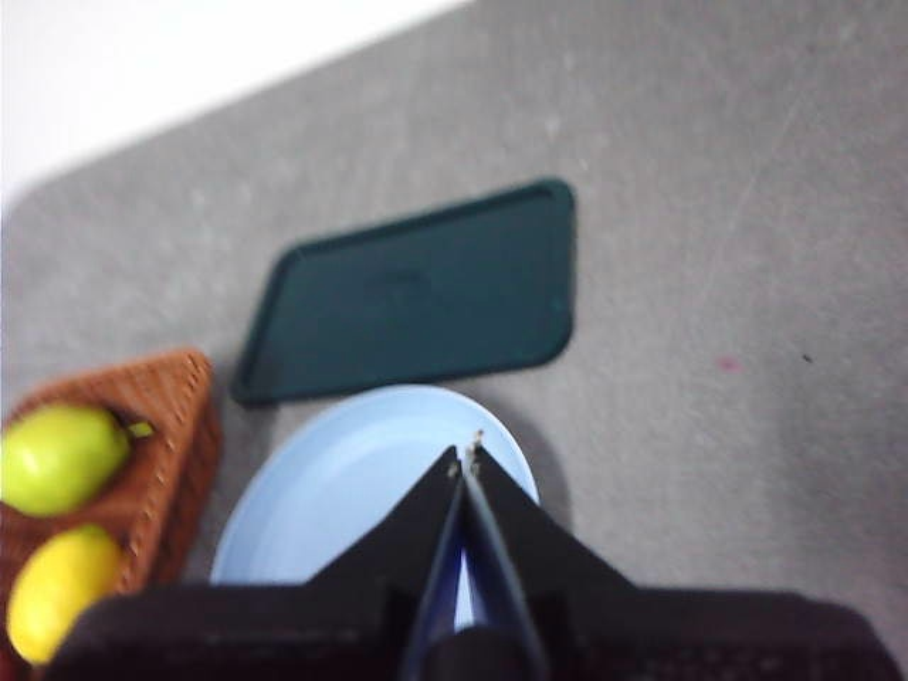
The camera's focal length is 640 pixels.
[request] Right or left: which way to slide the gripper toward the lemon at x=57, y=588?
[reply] Left, that's it.
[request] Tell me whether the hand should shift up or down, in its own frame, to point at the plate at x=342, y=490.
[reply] In the end effector's frame, the vertical direction toward the plate at x=342, y=490 is down.
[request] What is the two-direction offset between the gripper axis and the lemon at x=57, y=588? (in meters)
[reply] The in-plane displacement from the gripper axis to the lemon at x=57, y=588 amounts to 0.242 m to the left and 0.204 m down.
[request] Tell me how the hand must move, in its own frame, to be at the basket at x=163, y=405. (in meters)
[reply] It's 0.225 m to the left, 0.147 m down and 0.325 m forward.
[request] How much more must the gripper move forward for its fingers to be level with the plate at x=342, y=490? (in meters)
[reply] Something like 0.239 m.
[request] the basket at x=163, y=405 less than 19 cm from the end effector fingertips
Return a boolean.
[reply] False
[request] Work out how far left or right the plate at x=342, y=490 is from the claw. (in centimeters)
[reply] I'd say 7.8 cm to the left.
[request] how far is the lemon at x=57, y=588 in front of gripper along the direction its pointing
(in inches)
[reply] About 7.8 in along the axis.
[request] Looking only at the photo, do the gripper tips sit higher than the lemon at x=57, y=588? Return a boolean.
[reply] True.
